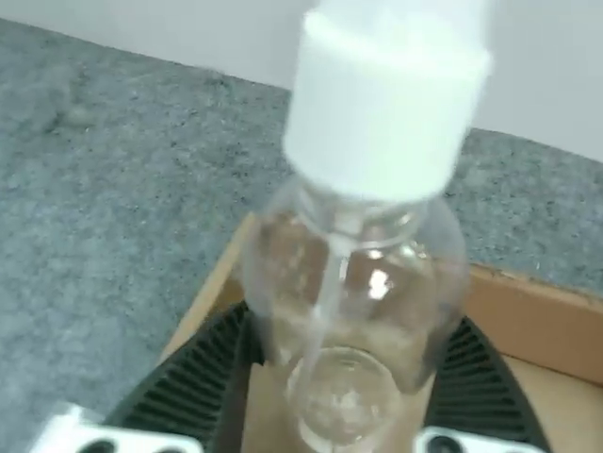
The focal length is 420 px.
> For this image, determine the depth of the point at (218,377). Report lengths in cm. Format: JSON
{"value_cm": 9.4}
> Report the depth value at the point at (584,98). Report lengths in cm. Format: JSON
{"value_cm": 19.4}
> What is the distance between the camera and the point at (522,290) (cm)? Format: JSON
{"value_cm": 12.7}
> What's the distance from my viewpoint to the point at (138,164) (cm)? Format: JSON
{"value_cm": 21.0}
